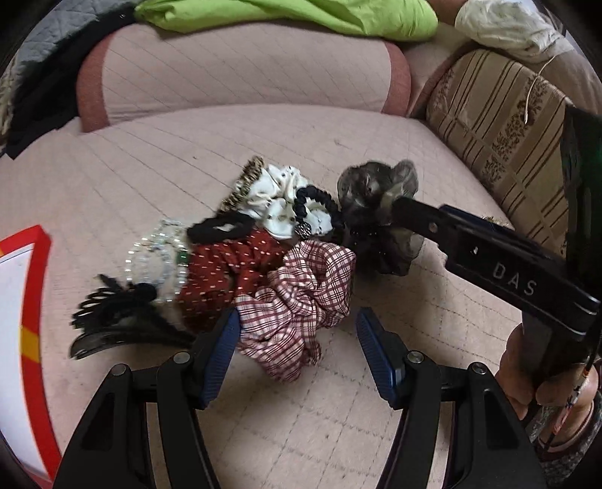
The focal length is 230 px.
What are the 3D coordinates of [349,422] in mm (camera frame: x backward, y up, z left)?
(-132, -124, -36)

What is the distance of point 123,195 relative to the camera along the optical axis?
0.197m

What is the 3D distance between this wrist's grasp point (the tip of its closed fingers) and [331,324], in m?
0.037

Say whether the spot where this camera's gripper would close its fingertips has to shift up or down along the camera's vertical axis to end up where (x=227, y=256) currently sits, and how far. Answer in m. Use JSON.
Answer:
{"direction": "up", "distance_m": 0.031}

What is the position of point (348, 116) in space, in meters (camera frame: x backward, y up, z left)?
(-0.397, 0.269, -0.098)

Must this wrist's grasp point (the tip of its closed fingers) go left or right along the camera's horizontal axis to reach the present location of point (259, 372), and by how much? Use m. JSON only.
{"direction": "left", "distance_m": 0.027}

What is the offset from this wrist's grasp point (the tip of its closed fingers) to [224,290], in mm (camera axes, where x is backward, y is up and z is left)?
(-16, 9, 50)

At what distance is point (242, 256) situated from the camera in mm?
160

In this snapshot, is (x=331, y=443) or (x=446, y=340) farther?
(x=446, y=340)

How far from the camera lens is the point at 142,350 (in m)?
0.131

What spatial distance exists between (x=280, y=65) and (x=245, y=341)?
0.465 m

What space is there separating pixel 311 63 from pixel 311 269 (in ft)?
1.445

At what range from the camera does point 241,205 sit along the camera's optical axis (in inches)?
7.51

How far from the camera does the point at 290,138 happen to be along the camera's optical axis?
30.3 centimetres

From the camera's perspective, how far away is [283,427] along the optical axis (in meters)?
0.124

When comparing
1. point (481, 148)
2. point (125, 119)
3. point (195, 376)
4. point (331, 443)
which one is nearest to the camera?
point (195, 376)

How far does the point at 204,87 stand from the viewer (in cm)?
32.7

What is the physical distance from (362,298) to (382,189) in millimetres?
92

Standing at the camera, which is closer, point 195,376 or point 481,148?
point 195,376

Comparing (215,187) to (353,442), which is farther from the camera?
(215,187)

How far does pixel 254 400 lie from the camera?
0.133 m

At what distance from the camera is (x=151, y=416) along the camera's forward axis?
0.106m

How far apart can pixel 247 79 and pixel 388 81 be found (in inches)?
13.10

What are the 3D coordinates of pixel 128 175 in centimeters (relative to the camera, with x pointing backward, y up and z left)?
(-21.4, 9.3, 20.8)

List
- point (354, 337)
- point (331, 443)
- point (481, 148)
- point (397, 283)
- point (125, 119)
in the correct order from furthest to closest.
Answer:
point (481, 148) → point (125, 119) → point (397, 283) → point (354, 337) → point (331, 443)

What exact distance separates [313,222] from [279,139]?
0.177m

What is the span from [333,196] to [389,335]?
7.42 inches
